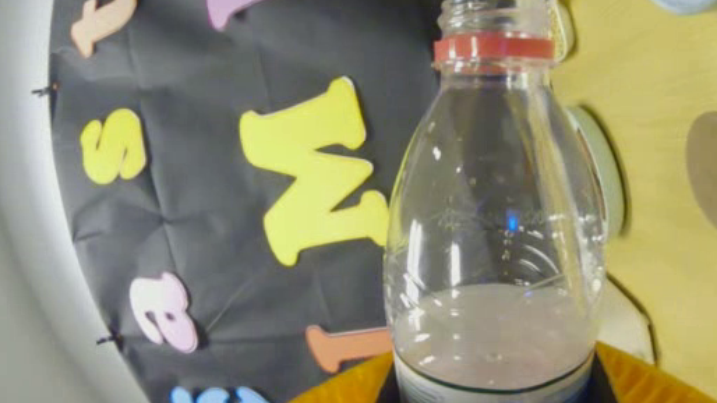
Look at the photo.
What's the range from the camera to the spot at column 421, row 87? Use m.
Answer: Approximately 0.780 metres.
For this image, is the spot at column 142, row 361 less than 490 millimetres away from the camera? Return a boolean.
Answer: False
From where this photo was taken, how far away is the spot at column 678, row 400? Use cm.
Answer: The depth is 8.4 centimetres.
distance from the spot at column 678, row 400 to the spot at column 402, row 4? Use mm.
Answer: Looks like 840 millimetres.
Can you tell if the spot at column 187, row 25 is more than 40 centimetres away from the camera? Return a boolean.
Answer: True
